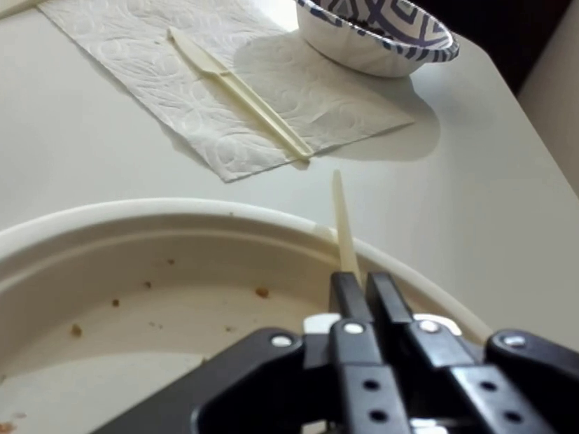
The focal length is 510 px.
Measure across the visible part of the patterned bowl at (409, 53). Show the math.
Real span ≈ 12.5 cm
Edge pixels: (304, 38), (456, 38)
Span in pixels = 456 - 304 = 152 px
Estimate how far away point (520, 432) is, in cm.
8.4
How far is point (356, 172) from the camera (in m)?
0.287
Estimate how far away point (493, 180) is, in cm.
33.3
